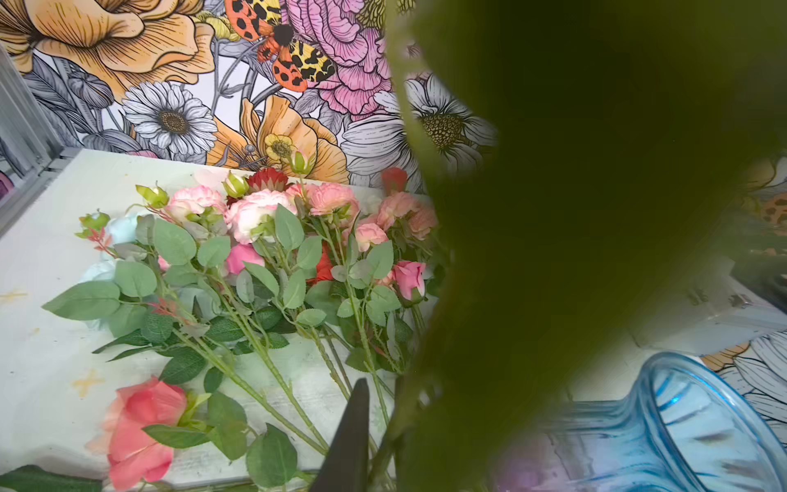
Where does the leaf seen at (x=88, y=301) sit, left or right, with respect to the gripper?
Left, judging by the image.
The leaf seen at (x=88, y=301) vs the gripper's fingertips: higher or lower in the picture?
The leaf seen at (x=88, y=301) is higher in the picture.
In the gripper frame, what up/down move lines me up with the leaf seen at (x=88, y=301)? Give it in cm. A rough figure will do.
It's 8cm down in the gripper's frame.
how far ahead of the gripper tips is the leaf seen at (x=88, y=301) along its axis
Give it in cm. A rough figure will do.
Approximately 15cm.
